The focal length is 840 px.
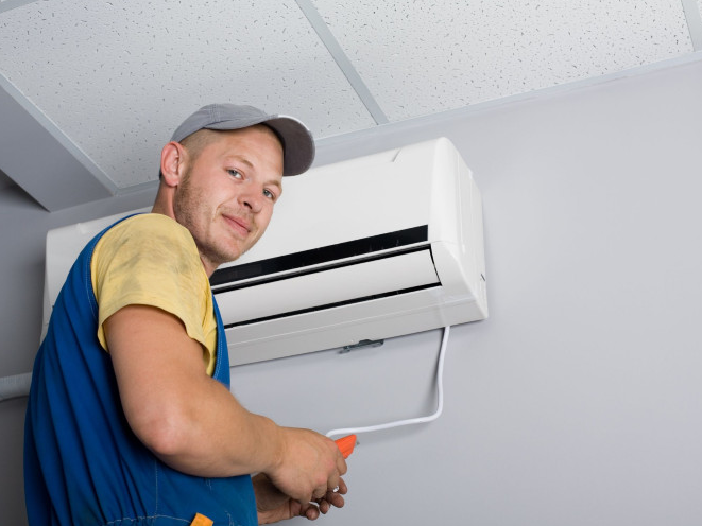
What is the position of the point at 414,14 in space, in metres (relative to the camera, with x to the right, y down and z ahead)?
(0.12, -0.47, 1.59)

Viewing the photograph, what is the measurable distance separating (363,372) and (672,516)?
0.62 m

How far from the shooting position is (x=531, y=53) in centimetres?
169

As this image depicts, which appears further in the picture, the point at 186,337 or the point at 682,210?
the point at 682,210

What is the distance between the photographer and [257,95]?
5.92 feet

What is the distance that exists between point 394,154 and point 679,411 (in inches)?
27.3

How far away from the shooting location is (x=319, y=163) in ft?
6.36

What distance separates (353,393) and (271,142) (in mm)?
530

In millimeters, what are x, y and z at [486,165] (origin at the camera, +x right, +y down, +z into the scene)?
(290, -208, 1790)

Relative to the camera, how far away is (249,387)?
5.80 ft

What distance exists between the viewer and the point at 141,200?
6.80 feet

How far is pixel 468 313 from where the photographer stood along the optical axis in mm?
1593

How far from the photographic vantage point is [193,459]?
92 cm

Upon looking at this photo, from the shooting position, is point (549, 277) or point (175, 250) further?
point (549, 277)

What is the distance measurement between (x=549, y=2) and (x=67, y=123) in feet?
3.52

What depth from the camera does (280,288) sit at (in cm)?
159

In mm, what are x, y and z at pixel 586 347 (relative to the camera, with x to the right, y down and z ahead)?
(435, 156, 1545)

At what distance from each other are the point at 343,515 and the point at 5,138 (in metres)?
1.14

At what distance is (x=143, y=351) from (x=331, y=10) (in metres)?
0.89

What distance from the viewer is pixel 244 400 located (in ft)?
5.79

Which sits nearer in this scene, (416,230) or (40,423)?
(40,423)
